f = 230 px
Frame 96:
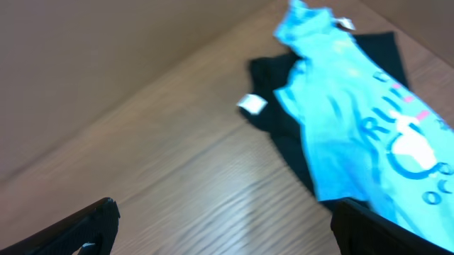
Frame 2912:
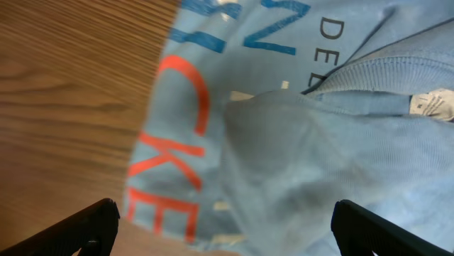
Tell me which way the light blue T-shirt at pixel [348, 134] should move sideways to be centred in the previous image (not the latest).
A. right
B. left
B
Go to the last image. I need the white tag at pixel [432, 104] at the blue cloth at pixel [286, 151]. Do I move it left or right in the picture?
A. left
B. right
A
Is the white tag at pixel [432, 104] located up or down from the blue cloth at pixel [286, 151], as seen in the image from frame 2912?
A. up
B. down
A
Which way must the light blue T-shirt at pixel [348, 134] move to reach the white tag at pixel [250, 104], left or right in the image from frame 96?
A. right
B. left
B
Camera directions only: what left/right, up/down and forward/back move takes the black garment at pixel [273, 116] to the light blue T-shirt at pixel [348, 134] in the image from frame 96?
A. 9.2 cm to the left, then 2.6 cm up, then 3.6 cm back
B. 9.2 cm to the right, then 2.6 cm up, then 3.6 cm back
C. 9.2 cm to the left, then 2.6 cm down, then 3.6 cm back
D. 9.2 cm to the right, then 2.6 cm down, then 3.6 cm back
D
